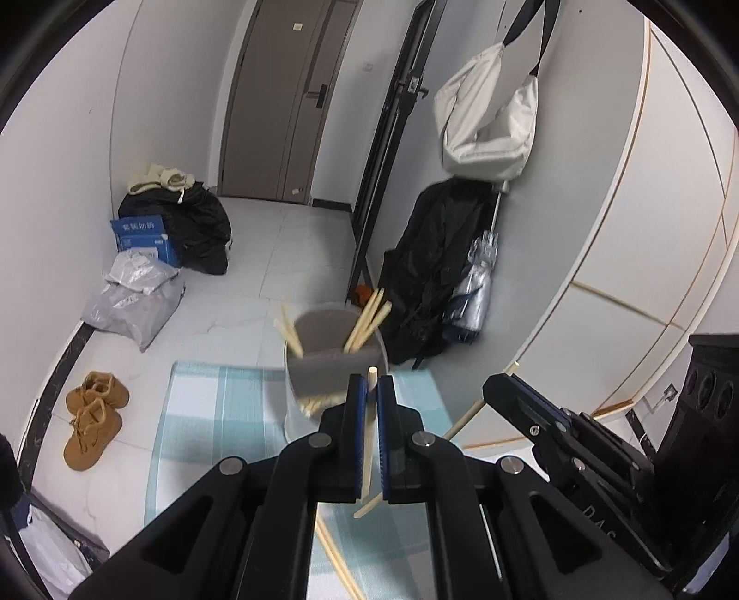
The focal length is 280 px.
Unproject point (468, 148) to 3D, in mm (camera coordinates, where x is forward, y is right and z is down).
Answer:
(417, 174, -291)

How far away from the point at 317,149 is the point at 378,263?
1424mm

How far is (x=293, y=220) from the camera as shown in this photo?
6.679 ft

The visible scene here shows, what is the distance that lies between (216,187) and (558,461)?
8.949ft

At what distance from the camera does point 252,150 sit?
1.98 m

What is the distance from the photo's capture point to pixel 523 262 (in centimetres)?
46.0

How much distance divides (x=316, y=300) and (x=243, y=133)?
1742 millimetres

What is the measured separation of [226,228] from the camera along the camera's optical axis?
3.898ft

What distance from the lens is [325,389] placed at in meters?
0.32

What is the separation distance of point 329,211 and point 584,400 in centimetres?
230.4

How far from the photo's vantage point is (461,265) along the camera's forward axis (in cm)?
53.4

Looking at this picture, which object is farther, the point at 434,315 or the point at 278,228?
the point at 278,228

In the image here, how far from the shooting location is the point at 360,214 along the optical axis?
2.17 meters

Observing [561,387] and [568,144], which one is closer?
[568,144]

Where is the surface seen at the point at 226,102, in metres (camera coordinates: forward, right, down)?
(1.606, -1.151, -1.716)

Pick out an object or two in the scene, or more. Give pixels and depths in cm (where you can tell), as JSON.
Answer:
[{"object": "chopstick", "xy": [370, 434]}, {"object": "black coat", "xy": [430, 273], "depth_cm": 54.2}, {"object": "grey divided holder", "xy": [335, 358], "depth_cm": 29.9}, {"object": "blue checked cloth", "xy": [199, 416], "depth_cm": 32.8}, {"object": "blue box", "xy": [143, 236], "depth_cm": 90.7}]

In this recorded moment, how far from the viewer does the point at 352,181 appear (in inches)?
90.63

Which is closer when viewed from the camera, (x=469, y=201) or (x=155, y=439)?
(x=155, y=439)
